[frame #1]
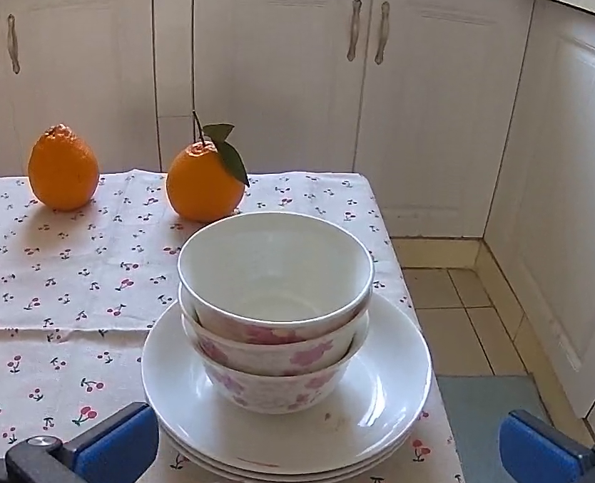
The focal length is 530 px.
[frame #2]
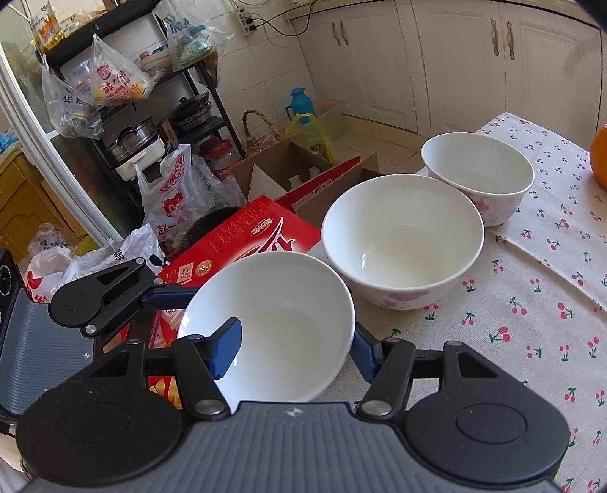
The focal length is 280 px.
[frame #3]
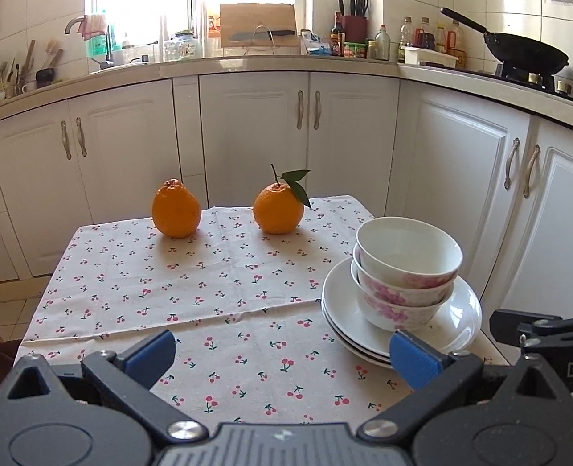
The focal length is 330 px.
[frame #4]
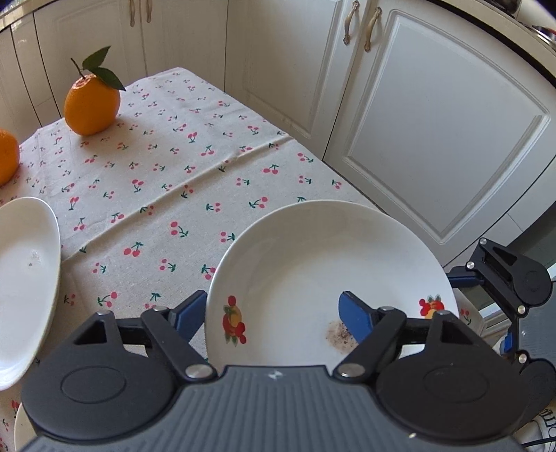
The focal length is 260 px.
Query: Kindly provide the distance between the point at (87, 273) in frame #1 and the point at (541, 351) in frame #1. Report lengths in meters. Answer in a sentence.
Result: I'd say 0.958 m.
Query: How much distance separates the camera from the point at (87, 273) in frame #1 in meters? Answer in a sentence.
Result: That's 0.467 m.
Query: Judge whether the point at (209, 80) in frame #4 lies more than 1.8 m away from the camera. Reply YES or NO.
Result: NO
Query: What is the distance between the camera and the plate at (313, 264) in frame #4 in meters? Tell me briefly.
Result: Around 0.183 m.
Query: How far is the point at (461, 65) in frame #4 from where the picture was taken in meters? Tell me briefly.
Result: About 0.378 m.
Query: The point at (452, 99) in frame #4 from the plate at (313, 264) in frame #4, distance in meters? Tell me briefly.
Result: Somewhere around 0.591 m.
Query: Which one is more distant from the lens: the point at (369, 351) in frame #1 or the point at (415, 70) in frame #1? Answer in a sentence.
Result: The point at (415, 70) in frame #1 is the farther one.
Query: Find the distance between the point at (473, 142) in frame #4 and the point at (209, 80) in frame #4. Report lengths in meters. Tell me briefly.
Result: Straight line: 1.091 m.
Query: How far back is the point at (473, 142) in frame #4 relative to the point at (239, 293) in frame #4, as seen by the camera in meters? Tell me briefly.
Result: Around 0.313 m deeper.
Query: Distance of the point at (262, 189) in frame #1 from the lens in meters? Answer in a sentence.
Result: It's about 0.619 m away.
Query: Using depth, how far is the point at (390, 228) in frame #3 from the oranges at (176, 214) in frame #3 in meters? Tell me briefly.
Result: Somewhere around 0.323 m.
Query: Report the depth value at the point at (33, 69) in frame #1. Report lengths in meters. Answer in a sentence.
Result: I'd say 1.091 m.
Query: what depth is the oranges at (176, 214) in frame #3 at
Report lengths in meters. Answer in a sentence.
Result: The camera is 0.499 m from the oranges at (176, 214) in frame #3.
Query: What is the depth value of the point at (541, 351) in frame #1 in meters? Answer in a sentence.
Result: I'd estimate 1.056 m.
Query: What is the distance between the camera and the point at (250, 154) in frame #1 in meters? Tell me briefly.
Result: Approximately 1.248 m.
